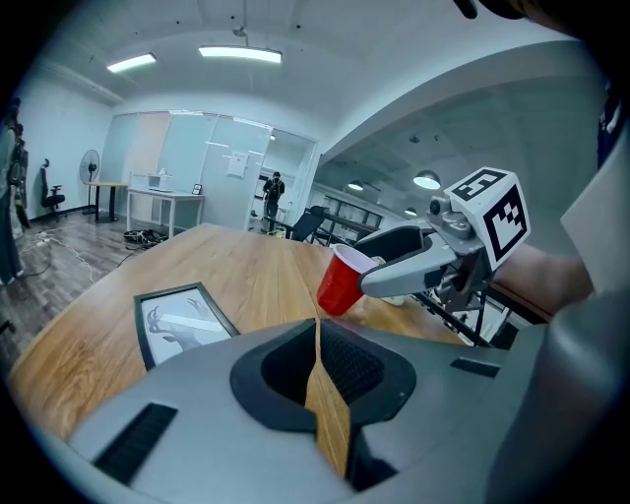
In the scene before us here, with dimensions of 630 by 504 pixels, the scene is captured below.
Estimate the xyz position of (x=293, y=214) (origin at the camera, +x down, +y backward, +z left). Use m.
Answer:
(-0.809, -3.367, 0.477)

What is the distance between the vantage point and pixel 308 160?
291.4 centimetres

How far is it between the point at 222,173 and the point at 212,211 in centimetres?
76.5

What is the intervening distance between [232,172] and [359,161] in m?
4.044

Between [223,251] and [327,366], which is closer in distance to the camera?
[327,366]

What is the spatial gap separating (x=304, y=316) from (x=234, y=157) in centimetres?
320.4

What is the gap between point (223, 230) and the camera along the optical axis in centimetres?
71.7

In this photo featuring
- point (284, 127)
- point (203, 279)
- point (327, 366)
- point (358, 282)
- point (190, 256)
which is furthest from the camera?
point (284, 127)

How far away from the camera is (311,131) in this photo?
256.5cm

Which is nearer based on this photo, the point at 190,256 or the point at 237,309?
the point at 237,309

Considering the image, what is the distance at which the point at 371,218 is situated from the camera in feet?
18.470

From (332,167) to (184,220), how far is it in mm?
4828

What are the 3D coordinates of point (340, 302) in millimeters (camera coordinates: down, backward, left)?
(65, -170, -31)

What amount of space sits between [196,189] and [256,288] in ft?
10.231

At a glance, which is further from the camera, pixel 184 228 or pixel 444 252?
pixel 184 228

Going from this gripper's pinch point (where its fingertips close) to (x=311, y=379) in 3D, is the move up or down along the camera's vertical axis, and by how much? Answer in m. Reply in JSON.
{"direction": "down", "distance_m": 0.148}

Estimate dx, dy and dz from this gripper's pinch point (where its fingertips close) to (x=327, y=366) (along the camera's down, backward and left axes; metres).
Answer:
(0.033, 0.019, -0.001)

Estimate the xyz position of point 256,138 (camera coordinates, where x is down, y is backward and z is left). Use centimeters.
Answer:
(-216.0, -239.2, 112.9)

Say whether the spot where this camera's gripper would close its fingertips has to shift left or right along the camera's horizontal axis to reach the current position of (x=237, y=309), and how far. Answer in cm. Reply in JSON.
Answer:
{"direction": "left", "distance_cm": 16.8}

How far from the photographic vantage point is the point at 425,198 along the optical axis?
4.672 meters

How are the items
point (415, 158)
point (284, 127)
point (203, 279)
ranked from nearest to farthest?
point (203, 279), point (284, 127), point (415, 158)

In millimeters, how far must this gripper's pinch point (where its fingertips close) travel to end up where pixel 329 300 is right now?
66

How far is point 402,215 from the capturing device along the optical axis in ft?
17.525

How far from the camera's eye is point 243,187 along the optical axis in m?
2.635

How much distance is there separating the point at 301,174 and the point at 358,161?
8.480ft

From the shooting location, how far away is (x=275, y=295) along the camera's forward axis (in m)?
0.364

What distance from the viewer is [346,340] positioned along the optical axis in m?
0.076
